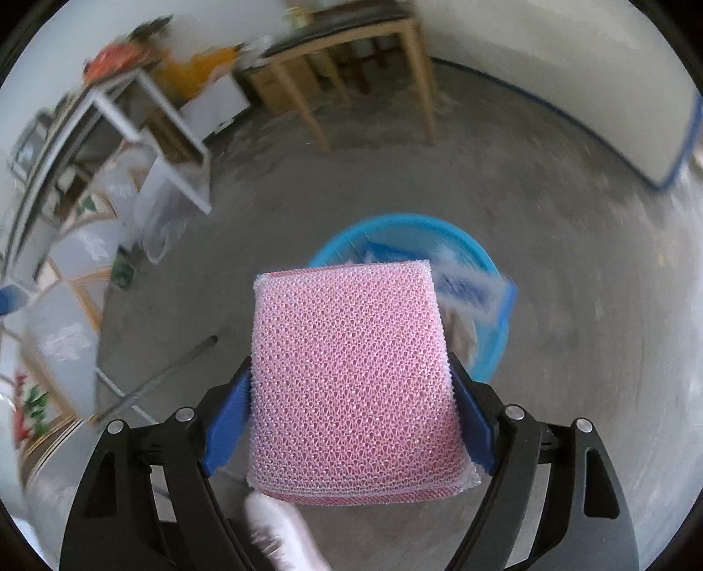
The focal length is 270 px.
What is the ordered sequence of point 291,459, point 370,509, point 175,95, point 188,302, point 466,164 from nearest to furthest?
1. point 291,459
2. point 370,509
3. point 466,164
4. point 188,302
5. point 175,95

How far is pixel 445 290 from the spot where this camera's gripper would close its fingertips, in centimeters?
15.5

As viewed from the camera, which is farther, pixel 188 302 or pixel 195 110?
pixel 195 110

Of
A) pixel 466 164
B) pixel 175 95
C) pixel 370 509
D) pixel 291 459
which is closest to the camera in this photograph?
pixel 291 459

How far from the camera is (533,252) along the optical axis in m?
0.457

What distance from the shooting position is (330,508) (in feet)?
1.253

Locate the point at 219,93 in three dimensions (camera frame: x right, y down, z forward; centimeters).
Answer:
(-72.8, -111.5, 110.6)

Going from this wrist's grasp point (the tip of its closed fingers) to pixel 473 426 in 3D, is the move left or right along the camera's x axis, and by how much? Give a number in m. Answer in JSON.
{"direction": "right", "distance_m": 0.040}

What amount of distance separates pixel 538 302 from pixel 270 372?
19.76 inches

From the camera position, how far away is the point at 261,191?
0.858m

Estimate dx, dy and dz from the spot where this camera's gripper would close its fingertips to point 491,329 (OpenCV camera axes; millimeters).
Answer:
(159, 8, 142)

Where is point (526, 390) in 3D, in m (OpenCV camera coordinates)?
(0.302, 0.170, 0.363)

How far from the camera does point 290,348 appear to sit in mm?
99

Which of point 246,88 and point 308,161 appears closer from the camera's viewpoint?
point 308,161

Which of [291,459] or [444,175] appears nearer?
[291,459]

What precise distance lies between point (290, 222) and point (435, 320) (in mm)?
688

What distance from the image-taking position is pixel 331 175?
759 mm

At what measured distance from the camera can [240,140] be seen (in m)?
1.159

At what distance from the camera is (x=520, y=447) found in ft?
0.170

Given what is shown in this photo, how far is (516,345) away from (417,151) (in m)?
0.579

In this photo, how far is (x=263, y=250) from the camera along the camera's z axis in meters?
0.721

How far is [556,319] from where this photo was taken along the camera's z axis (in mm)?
389

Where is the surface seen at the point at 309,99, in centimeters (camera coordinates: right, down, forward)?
(-19.6, -95.7, 110.8)

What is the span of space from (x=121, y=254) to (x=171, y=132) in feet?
2.376

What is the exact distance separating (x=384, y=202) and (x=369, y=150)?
24.0cm

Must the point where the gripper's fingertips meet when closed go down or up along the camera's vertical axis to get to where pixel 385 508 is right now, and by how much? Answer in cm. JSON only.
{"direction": "down", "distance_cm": 34.5}

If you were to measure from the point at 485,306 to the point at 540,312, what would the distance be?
0.967 ft
